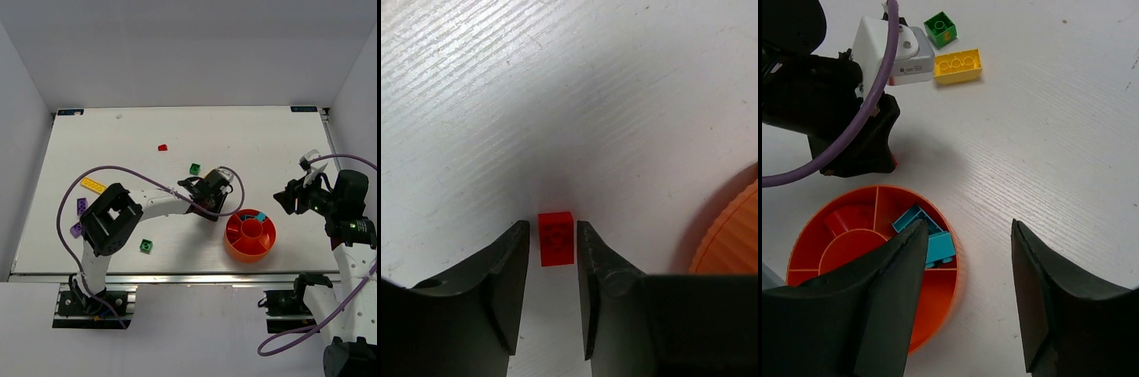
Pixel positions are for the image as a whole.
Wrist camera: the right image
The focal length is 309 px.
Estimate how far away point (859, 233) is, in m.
0.241
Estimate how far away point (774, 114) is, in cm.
22.7
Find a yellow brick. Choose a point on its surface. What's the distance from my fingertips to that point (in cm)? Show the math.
Where the fingertips would meet: at (969, 227), depth ≈ 14.9 cm
Yellow brick: at (957, 66), depth ≈ 38.9 cm
Forward = object depth - fingertip depth = 38.9 - 14.9 = 24.0 cm
Right of the fingertips ≈ -2.4 cm
Down from the fingertips ≈ -17.7 cm
Total distance = √(forward² + right² + down²) = √(24.0² + (-2.4)² + (-17.7)²) = 29.9 cm
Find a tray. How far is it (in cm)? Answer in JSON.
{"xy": [942, 302], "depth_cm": 26.7}
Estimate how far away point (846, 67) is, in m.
0.245
